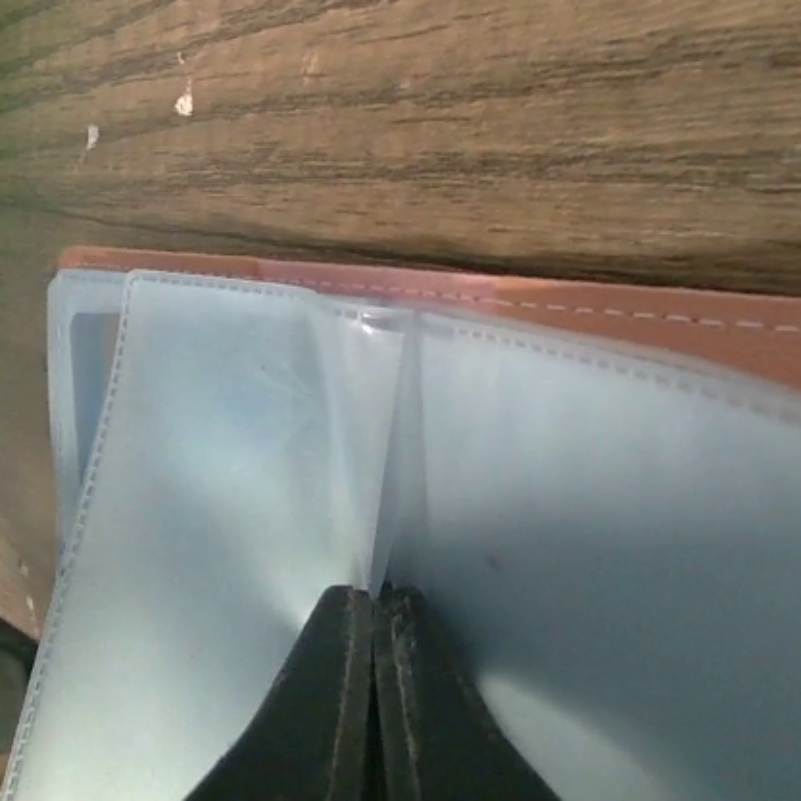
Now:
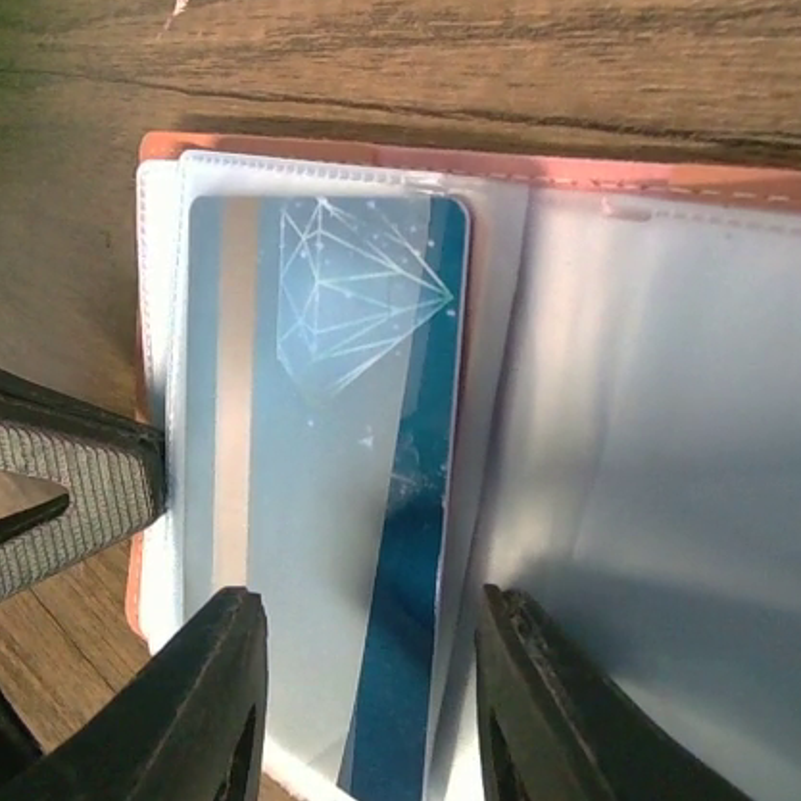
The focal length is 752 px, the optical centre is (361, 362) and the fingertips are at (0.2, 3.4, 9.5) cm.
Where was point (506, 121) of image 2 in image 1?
[377, 258]
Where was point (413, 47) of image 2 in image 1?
[292, 184]
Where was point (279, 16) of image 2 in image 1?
[176, 152]
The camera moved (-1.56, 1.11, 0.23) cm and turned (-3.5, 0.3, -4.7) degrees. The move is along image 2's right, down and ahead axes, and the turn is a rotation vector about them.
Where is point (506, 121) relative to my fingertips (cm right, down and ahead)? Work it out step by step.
In image 1: (377, 258)
Lens distortion: small
With the camera's turn undone = (377, 258) rotated by (3.5, -0.3, 4.7) degrees = (384, 212)
Disparity in x = 384 - 506 = -122 px
Pixels from centre = 384 - 361 = 23 px
Depth = (focal length × move right - pixels from centre × move ahead) / disparity = (752 × (-1.56) - 23 × 0.23) / (-122) = (-1173.12 - 5.29) / (-122) = -1178.41 / (-122) = 9.7 cm
Right of the camera = (x - centre x) × depth / focal length = (506 - 361) × 9.7 / 752 = 1.9 cm
Down from the camera = (y - centre y) × depth / focal length = (121 - 362) × 9.7 / 752 = -3.1 cm
Offset = (right, down, depth) - fingertips = (1.9, -3.1, 9.7) - (0.2, 3.4, 9.5) = (1.7, -6.5, 0.2) cm
Would closing now pinch that exact spot? no
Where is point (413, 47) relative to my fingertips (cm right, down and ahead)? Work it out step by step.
In image 1: (292, 184)
Lens distortion: small
With the camera's turn undone = (292, 184) rotated by (3.5, -0.3, 4.7) degrees = (304, 129)
Disparity in x = 304 - 413 = -109 px
Pixels from centre = 304 - 361 = -57 px
Depth = (focal length × move right - pixels from centre × move ahead) / disparity = (752 × (-1.56) - (-57) × 0.23) / (-109) = (-1173.12 - (-13.11)) / (-109) = -1160.01 / (-109) = 10.6 cm
Right of the camera = (x - centre x) × depth / focal length = (413 - 361) × 10.6 / 752 = 0.7 cm
Down from the camera = (y - centre y) × depth / focal length = (47 - 362) × 10.6 / 752 = -4.4 cm
Offset = (right, down, depth) - fingertips = (0.7, -4.4, 10.6) - (0.2, 3.4, 9.5) = (0.5, -7.8, 1.1) cm
Would closing now pinch that exact spot? no
